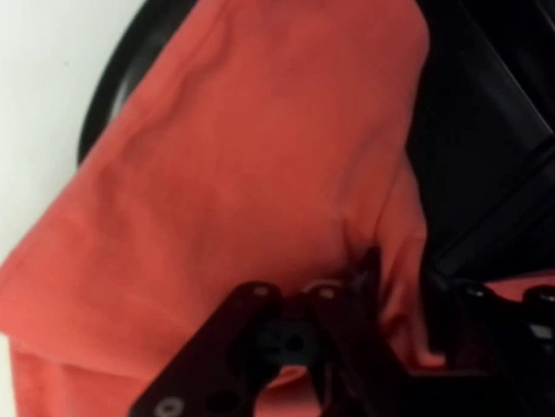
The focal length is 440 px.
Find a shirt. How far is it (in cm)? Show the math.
Location: (253, 150)
Endpoints: (37, 222), (420, 206)
Apparent span = √((420 - 37)² + (222 - 206)²) = 383 px
Physical span ≈ 12.3 cm
Distance from the camera = focal length × physical span / apparent span = 440 × 12.3 / 383 = 14.1 cm
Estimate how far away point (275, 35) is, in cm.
13.7
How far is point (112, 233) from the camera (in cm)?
14.2
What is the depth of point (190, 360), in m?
0.097
